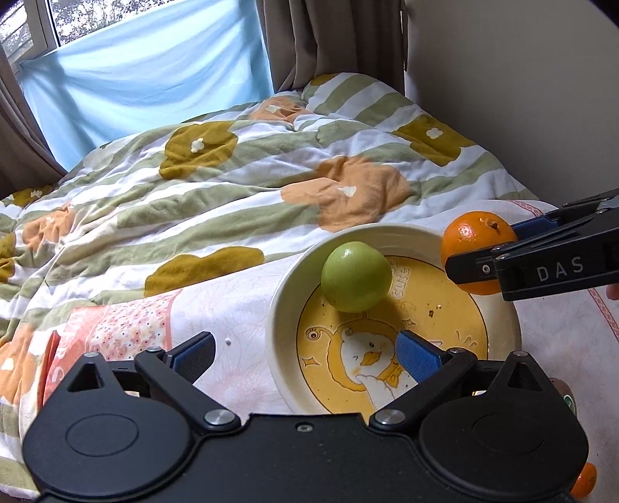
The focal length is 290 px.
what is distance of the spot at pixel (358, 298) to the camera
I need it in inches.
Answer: ~8.4 inches
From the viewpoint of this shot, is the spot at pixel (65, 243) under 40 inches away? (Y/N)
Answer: Y
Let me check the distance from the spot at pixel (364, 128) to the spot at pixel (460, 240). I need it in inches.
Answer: ~25.9 inches
